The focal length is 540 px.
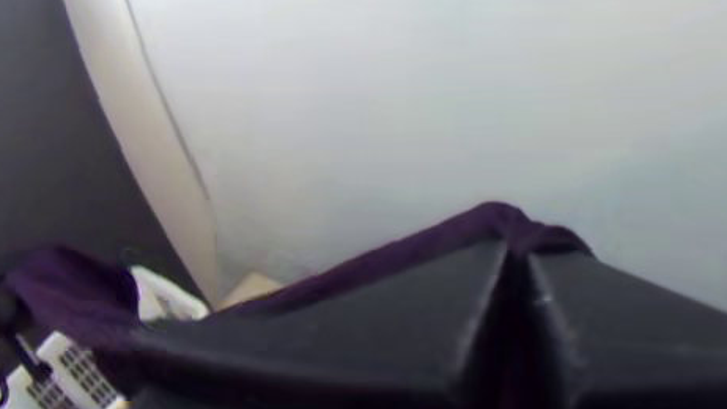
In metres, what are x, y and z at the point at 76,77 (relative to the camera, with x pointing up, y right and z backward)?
(0.356, -0.990, -1.599)

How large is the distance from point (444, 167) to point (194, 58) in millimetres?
603

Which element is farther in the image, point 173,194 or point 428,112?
point 173,194

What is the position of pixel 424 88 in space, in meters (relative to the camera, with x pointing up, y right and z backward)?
(0.151, 0.078, -0.693)

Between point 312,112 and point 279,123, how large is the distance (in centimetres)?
10.6

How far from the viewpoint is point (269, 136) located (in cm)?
100.5

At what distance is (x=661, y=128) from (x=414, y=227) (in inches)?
17.80

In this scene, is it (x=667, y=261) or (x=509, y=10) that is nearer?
(x=509, y=10)

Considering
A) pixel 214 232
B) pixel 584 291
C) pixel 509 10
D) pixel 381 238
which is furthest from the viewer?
pixel 214 232

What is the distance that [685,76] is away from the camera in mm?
457

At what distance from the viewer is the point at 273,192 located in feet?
3.69

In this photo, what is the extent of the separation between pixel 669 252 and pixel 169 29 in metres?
1.02

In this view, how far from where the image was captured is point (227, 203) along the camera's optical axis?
1316 mm

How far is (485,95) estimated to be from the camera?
0.64m

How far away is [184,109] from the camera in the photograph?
1.21 meters

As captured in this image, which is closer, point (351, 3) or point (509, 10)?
point (509, 10)

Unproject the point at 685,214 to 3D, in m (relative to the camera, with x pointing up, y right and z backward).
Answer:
(-0.023, 0.368, -0.549)

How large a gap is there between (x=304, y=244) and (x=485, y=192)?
1.733 feet

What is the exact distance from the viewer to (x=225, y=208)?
1.34 m

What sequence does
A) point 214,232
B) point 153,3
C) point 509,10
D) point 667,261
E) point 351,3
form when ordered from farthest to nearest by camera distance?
point 214,232 → point 153,3 → point 351,3 → point 667,261 → point 509,10

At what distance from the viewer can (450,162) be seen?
74.1 centimetres

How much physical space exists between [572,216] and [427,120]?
232 mm

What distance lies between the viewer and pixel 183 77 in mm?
1131
